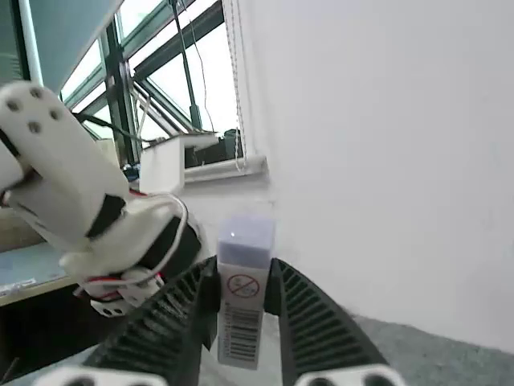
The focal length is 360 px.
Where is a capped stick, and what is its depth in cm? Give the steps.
Pixel: (242, 301)
Edges: (222, 288), (265, 292)
Size in the image = sqrt((265 - 222)^2 + (292 - 288)^2) = 43 px
Real size: about 1.5 cm
Depth = focal length * real size / size in the image = 360 * 1.5 / 43 = 12.6 cm
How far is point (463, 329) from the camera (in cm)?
43.0
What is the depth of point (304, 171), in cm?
60.1
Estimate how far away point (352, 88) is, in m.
0.517
